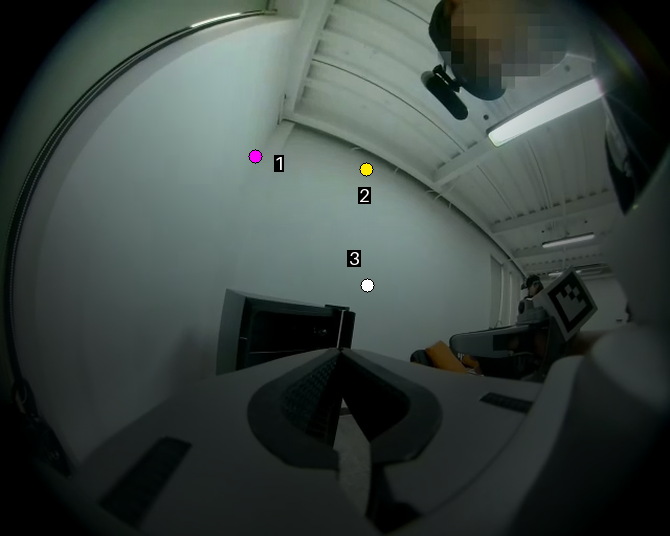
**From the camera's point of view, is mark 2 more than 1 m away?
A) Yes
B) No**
A)

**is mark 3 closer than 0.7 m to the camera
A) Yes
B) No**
B)

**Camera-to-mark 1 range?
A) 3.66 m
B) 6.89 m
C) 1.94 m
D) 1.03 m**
D)

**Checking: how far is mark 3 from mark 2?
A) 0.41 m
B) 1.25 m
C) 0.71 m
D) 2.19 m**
B)

